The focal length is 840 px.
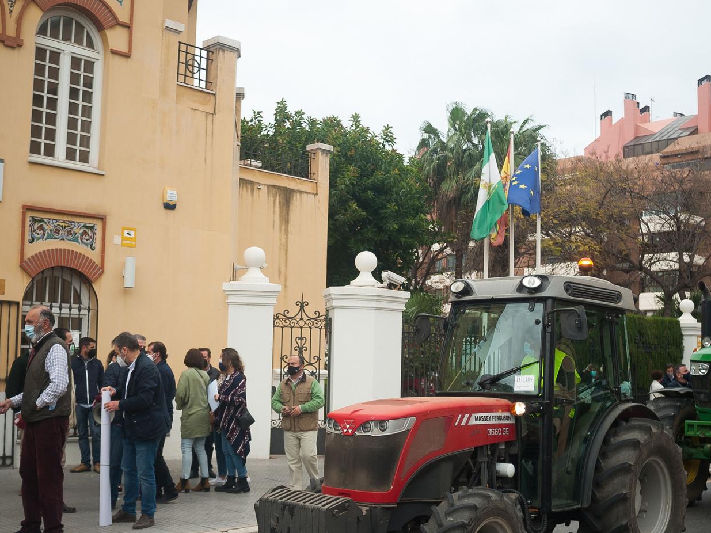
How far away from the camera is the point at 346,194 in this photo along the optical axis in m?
30.0

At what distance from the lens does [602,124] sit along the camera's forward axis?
65.8 metres

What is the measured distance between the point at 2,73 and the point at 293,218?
10277 mm

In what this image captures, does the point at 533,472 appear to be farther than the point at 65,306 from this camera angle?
No

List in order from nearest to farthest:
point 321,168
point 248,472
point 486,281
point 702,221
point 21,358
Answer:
point 486,281, point 21,358, point 248,472, point 321,168, point 702,221

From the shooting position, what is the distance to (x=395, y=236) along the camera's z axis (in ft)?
101

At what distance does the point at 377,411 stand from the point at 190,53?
1181 cm

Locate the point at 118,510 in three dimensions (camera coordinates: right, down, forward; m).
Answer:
(-2.55, 2.63, 8.91)

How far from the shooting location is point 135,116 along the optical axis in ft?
47.7

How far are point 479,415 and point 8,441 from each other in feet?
30.0

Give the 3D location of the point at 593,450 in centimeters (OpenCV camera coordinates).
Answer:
(187, 145, 653)

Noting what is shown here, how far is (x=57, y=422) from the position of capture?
7381 mm

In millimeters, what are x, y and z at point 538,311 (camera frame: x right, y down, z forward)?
(1417, 347, 6499)

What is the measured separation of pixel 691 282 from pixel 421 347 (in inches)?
885

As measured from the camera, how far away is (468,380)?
6.58 m

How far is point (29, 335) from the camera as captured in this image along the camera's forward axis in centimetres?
798

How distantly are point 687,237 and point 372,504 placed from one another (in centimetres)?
3063

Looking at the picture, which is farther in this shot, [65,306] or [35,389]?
[65,306]

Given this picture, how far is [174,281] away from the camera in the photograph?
1475 cm

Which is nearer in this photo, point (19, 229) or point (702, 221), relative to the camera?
point (19, 229)

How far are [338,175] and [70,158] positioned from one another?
16658 mm

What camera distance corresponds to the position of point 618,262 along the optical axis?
3455cm

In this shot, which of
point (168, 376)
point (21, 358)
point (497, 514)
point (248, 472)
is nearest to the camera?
point (497, 514)
